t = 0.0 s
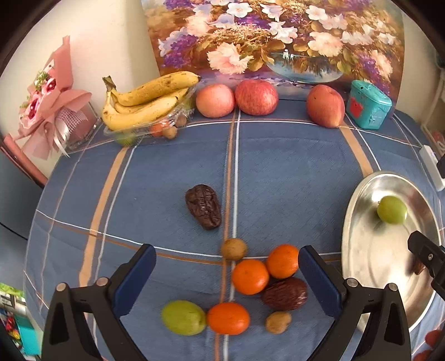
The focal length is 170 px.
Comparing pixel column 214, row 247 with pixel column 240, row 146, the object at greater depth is pixel column 240, row 146.
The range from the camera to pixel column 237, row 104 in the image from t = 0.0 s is 12.1 inches.
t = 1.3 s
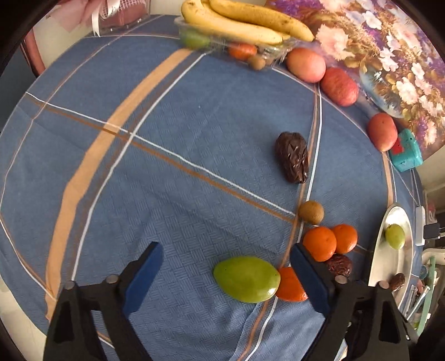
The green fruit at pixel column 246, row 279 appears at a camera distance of 4.5 inches.
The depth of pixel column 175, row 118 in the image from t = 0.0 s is 9.9 inches.
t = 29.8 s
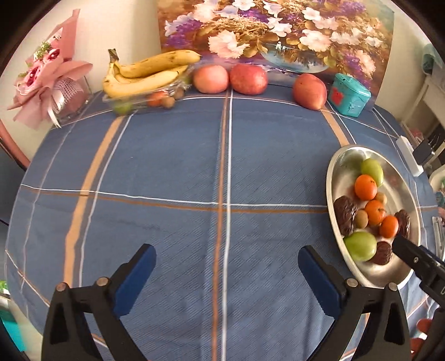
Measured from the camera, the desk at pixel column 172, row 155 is 9.2 inches away.
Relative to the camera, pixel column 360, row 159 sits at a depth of 8.5 inches.
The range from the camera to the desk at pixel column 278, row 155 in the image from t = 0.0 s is 9.1 inches.
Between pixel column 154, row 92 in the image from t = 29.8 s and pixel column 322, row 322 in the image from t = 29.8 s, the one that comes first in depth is pixel column 322, row 322 in the image from t = 29.8 s.
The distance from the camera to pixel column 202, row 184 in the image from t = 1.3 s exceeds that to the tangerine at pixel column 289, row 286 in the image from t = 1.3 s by 1.3 inches.
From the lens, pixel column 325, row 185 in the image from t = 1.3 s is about 7.2 inches away.
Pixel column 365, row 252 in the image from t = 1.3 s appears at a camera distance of 7.0 inches.
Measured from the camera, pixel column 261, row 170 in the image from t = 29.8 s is 8.7 inches away.
